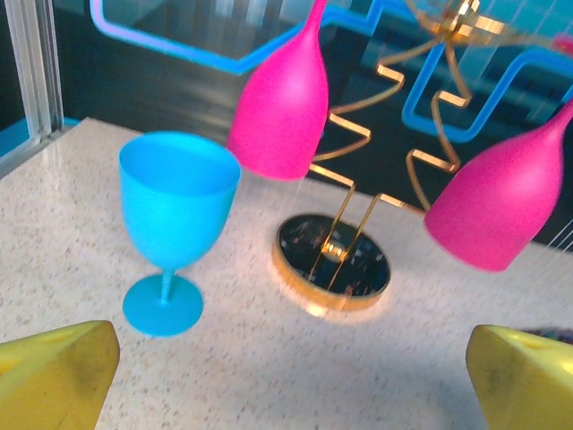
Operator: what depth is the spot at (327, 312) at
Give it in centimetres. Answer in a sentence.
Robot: Relative to the camera, the spot at (327, 312) sits at a depth of 39.5cm.
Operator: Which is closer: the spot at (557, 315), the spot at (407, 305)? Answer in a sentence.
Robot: In this photo, of the spot at (557, 315) and the spot at (407, 305), the one closer to the camera is the spot at (407, 305).
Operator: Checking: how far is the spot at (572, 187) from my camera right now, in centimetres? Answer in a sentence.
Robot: The distance from the camera to the spot at (572, 187) is 59.8cm.
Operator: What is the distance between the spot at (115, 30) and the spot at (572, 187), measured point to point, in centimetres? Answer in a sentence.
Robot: The distance of the spot at (115, 30) from the spot at (572, 187) is about 78.3cm.
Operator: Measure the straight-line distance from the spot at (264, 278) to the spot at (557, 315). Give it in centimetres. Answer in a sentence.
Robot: Measured in 3D, the distance from the spot at (264, 278) to the spot at (557, 315) is 44.4cm.
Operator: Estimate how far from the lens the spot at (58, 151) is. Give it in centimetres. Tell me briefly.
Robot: The depth of the spot at (58, 151) is 48.6cm.
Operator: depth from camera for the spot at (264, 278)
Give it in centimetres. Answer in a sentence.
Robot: From the viewpoint of this photo, the spot at (264, 278) is 40.8cm away.
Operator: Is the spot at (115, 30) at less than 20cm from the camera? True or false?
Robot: false
